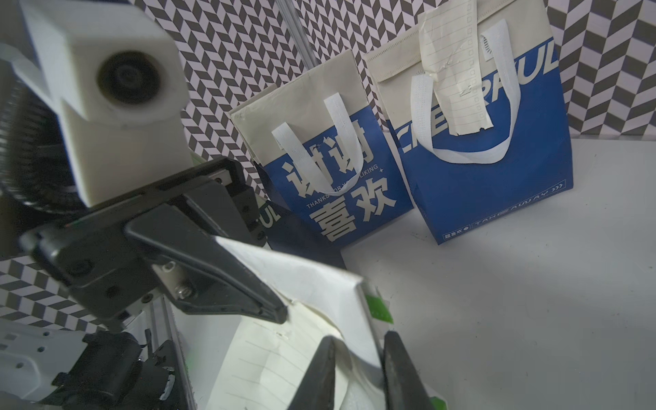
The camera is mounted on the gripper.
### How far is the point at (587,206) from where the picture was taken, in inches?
Maybe 12.4 in.

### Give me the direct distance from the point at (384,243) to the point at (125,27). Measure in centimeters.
Approximately 37.9 cm.

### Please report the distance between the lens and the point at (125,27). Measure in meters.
The point at (125,27) sits about 0.079 m away.

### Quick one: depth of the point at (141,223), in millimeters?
105 mm or so.

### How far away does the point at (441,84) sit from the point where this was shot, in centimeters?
Roughly 27.4 cm.

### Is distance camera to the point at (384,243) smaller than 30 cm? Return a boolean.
false

